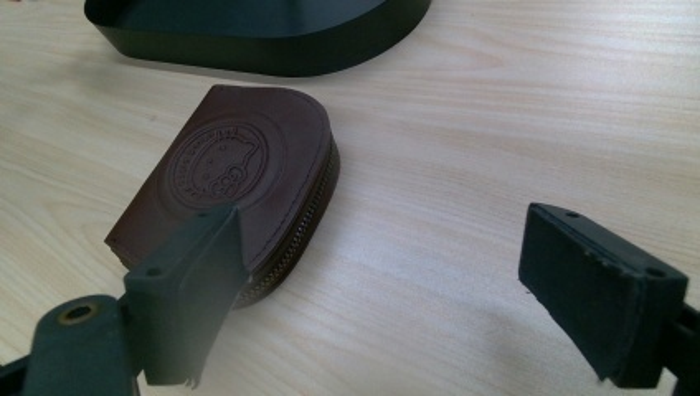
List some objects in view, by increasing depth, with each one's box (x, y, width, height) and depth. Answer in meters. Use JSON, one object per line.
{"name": "brown leather zipper wallet", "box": [106, 86, 234, 221], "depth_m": 0.163}
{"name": "black tray", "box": [84, 0, 347, 76], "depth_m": 0.209}

